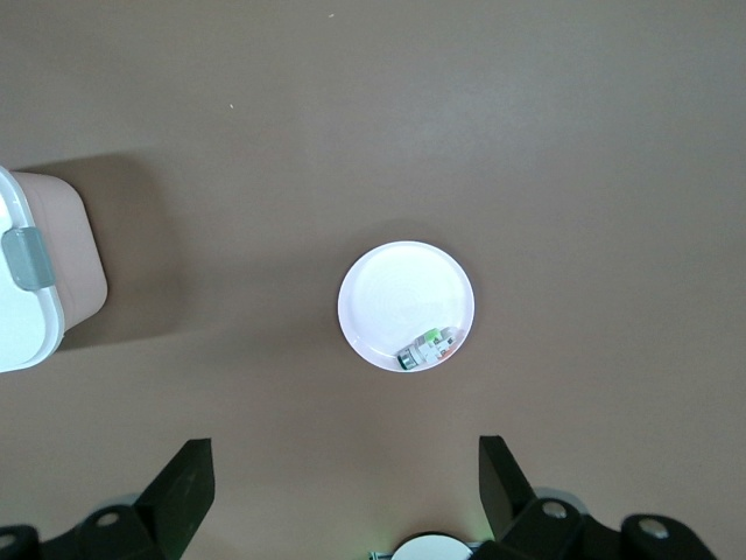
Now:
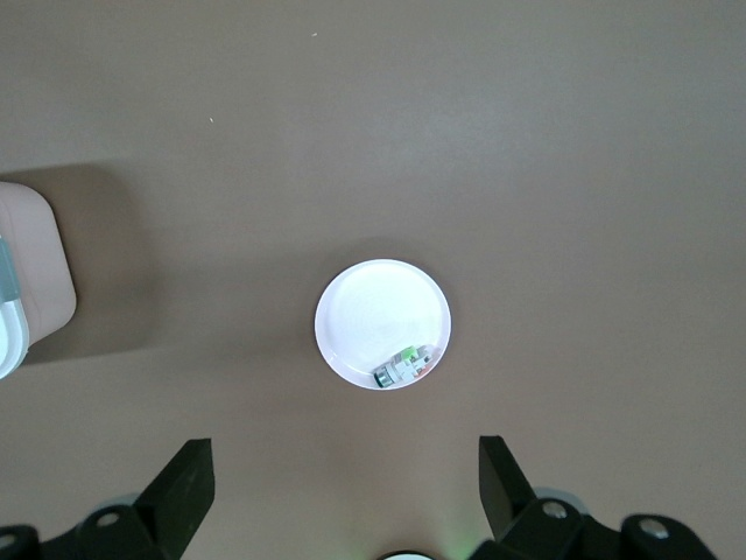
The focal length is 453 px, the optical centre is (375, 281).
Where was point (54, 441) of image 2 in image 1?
[91, 423]
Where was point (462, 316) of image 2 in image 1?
[484, 299]
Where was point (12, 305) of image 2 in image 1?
[48, 291]
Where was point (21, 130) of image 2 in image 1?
[51, 122]
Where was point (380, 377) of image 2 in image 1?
[404, 359]
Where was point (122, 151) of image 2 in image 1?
[147, 140]
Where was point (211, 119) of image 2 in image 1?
[231, 105]
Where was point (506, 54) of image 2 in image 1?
[528, 27]
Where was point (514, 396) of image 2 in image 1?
[540, 377]
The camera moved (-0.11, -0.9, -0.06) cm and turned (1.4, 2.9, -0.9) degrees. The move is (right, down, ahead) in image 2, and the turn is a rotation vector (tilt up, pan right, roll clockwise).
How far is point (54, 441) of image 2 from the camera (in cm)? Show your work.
Same point in image 1: (91, 423)
Lens distortion: small
Without the rotation = (91, 423) rotated by (-1.4, -2.9, 0.9) degrees = (53, 436)
Parallax in y = 436 - 441 = -5 px, too small to triangulate
Depth: about 66.2 cm
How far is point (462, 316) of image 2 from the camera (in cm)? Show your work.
Same point in image 1: (484, 299)
Lens distortion: small
Without the rotation = (484, 299) rotated by (-1.4, -2.9, 0.9) degrees = (460, 311)
Parallax in y = 311 - 316 = -5 px, too small to triangulate
Depth: about 63.0 cm
